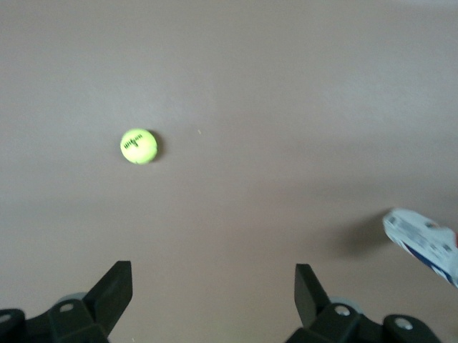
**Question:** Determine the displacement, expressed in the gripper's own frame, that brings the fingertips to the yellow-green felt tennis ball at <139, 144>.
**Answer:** 16.7 cm left, 8.7 cm up and 37.7 cm forward

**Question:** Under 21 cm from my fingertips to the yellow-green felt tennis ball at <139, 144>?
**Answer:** no

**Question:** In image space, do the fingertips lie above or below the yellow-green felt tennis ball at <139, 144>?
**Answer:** below

